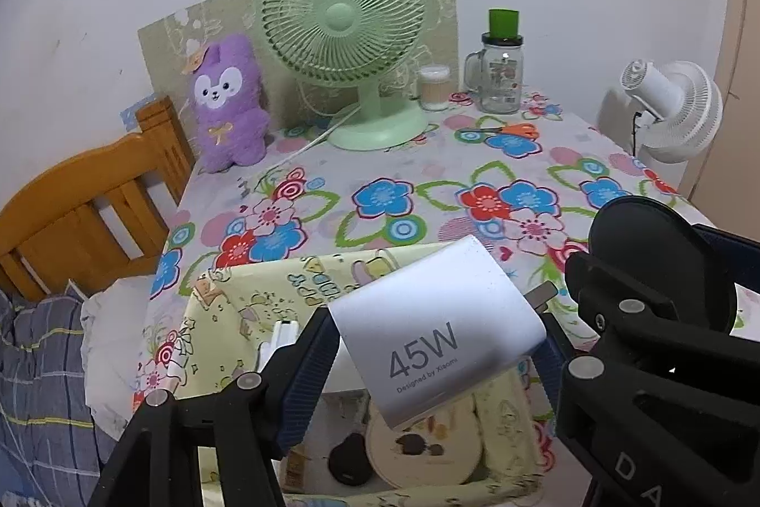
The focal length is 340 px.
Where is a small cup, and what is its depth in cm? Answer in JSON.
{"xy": [434, 85], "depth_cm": 58.0}
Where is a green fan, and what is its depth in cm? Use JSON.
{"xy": [346, 41], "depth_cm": 35.8}
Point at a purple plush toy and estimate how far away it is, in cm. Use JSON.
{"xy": [226, 104], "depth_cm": 44.0}
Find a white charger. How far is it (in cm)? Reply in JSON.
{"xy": [444, 330], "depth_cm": 9.7}
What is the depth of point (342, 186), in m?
0.440
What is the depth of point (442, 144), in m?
0.508
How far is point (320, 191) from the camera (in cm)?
43.5
